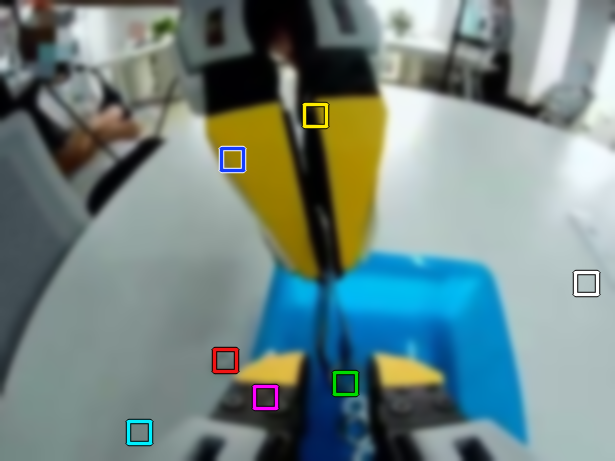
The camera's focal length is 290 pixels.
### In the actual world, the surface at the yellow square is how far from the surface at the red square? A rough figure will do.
0.15 m

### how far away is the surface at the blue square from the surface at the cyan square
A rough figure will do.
0.17 m

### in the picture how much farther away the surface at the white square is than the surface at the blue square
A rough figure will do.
0.12 m

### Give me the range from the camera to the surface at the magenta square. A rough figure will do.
0.08 m

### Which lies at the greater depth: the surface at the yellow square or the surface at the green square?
the surface at the green square

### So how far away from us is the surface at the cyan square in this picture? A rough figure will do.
0.12 m

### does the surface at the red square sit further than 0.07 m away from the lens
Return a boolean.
true

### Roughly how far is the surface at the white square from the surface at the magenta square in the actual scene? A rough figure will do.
0.31 m

